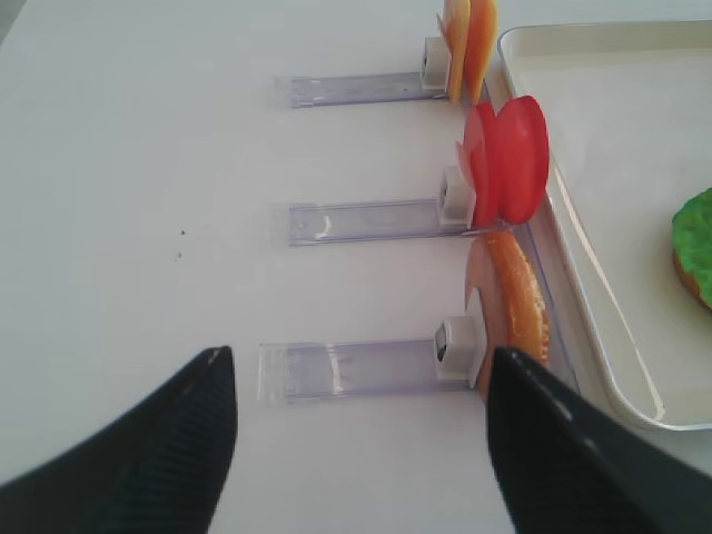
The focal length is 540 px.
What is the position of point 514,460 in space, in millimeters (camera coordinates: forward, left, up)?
(101, -29, -40)

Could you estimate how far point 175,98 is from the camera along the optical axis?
0.486 metres

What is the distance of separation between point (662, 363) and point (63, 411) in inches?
13.94

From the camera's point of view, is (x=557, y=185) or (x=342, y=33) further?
(x=342, y=33)

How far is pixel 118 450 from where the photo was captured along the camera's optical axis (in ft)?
0.252

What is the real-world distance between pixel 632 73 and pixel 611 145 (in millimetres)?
94

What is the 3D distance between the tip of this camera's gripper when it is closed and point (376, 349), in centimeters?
21.8

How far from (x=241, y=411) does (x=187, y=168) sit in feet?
0.680

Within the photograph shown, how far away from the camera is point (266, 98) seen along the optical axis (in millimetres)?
484

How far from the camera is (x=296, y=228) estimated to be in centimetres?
39.4

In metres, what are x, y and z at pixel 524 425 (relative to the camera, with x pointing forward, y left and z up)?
(0.096, -0.029, -0.032)

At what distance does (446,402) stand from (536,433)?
0.768 feet

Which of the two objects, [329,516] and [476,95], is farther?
[476,95]

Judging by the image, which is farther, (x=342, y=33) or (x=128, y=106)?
(x=342, y=33)

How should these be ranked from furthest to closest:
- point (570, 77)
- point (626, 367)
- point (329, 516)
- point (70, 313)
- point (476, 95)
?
point (570, 77)
point (476, 95)
point (70, 313)
point (626, 367)
point (329, 516)

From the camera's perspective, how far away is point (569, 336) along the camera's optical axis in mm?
338

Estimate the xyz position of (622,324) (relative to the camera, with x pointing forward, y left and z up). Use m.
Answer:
(0.345, -0.167, -0.052)

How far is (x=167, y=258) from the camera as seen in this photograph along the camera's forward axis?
0.381 meters

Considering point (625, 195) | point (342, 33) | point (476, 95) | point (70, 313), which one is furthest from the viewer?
point (342, 33)

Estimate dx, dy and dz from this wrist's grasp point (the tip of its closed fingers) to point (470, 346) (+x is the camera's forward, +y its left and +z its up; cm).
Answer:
(17.1, -5.9, -2.8)

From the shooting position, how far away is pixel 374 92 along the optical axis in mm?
485

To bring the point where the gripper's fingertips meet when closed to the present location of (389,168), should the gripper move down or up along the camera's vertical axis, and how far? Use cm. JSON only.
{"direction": "up", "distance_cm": 8.6}

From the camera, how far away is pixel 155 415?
87mm

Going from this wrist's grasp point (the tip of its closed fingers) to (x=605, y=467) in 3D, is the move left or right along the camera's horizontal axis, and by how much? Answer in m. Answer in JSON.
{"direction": "right", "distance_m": 0.032}

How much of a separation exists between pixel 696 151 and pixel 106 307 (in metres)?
0.449

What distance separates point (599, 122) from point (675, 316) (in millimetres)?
179

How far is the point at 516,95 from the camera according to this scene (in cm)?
44.8
